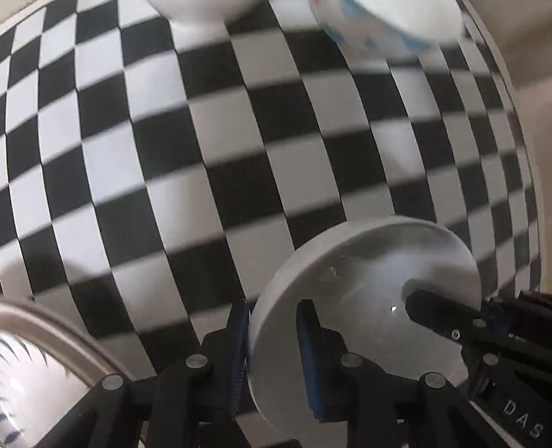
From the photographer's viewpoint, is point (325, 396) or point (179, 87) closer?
point (325, 396)

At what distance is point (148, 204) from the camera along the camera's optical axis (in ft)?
0.542

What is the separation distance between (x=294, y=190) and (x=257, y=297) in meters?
0.075

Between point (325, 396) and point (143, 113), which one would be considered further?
point (143, 113)

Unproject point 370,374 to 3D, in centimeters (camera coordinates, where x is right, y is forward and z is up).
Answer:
(2.7, 6.7, -4.2)

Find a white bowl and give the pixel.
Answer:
(359, 312)

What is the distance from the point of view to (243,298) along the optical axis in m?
0.179

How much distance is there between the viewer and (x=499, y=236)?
0.230m

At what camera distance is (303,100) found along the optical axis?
183 mm

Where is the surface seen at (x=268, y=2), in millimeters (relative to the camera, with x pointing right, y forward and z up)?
(-5, 175, 181)

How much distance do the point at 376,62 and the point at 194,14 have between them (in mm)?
147

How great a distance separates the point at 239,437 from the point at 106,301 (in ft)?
0.501

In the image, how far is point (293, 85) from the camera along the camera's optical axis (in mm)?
181

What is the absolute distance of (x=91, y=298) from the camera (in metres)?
0.158

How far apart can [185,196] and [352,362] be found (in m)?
0.139

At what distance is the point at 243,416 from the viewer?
18.0 cm

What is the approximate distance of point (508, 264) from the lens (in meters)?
0.238

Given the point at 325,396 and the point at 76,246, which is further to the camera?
the point at 76,246
